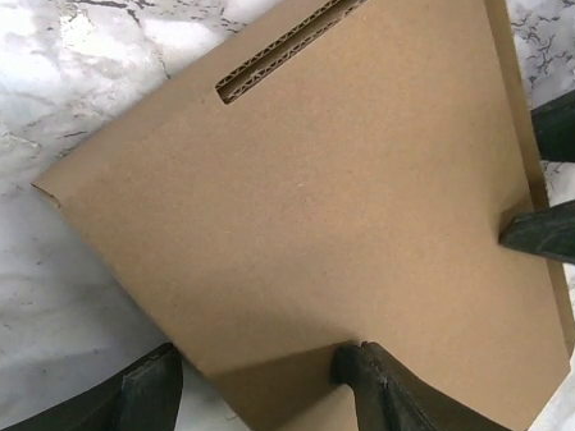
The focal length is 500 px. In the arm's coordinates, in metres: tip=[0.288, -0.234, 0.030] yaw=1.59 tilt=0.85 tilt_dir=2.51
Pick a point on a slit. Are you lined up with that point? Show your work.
Slit: pixel (292, 41)
Where the gripper would land if it went straight down: (266, 352)
Offset right in the image ≈ -0.001 m
Offset up in the image ≈ 0.082 m
Image right, in the arm's axes = (cos(yaw), sin(yaw)) = (cos(1.59), sin(1.59)) = (-0.019, 1.000)
Image up, in the arm's axes = (-sin(yaw), cos(yaw)) = (-1.000, -0.019)
Move = offset right × image right + offset up × image up = -0.001 × (-0.019, 1.000) + 0.082 × (-1.000, -0.019) = (-0.082, -0.003) m
Target = tip + move = (0.288, -0.234) + (-0.082, -0.003) = (0.206, -0.237) m
Distance to move = √((-0.082)² + (-0.003)²) = 0.082 m
Lined up (within 0.02 m)? 0.082 ≥ 0.02, so no
